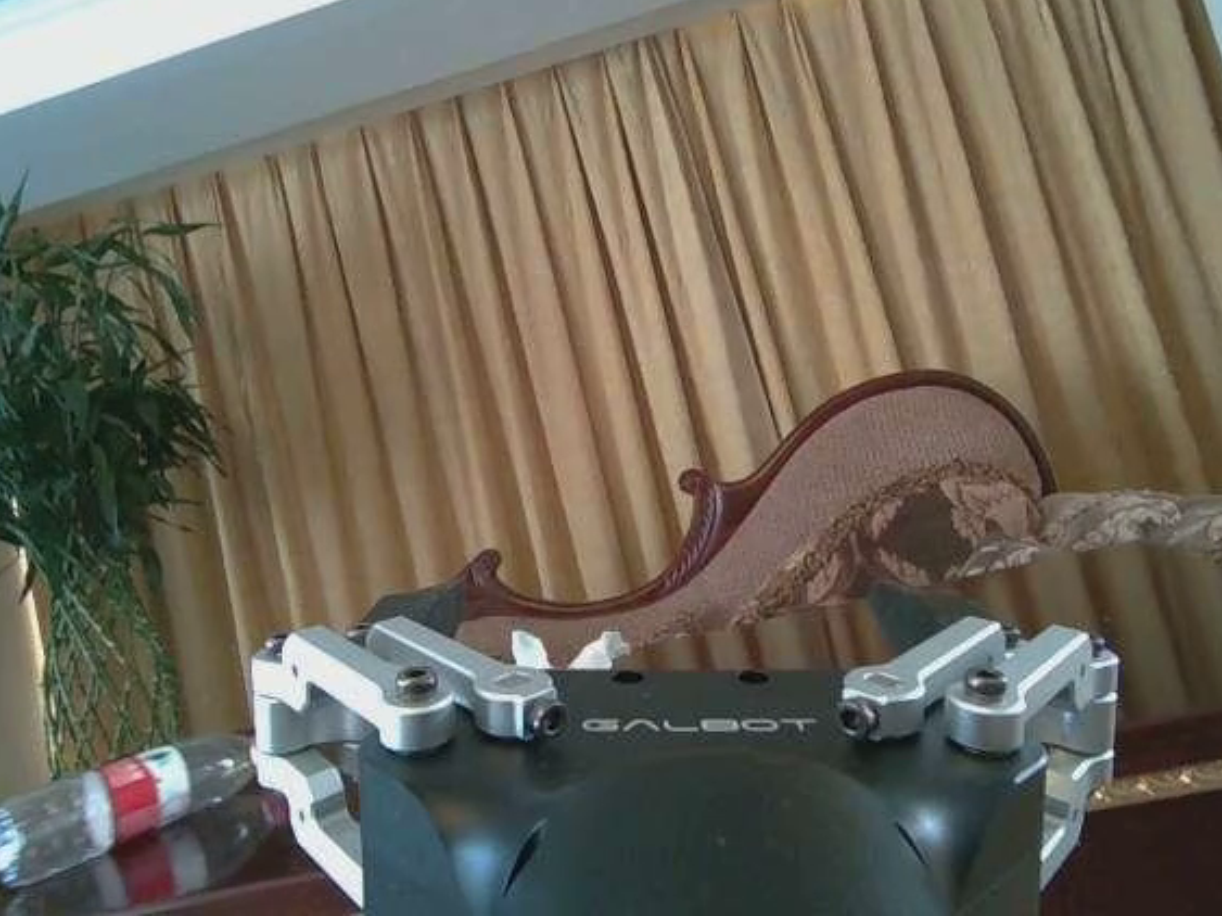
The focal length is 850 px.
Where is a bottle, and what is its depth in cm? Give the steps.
Position in the image: (57, 828)
Edges: (104, 766), (134, 833)
Span in the image = √((134 − 104)² + (833 − 766)²) = 73 px
Actual span ≈ 5.7 cm
Depth = focal length × actual span ÷ span in the image = 850 × 5.7 ÷ 73 = 66.4 cm
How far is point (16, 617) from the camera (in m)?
2.859
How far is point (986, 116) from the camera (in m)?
2.612
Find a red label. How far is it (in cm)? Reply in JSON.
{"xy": [133, 795], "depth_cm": 64.4}
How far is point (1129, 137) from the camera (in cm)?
256.8
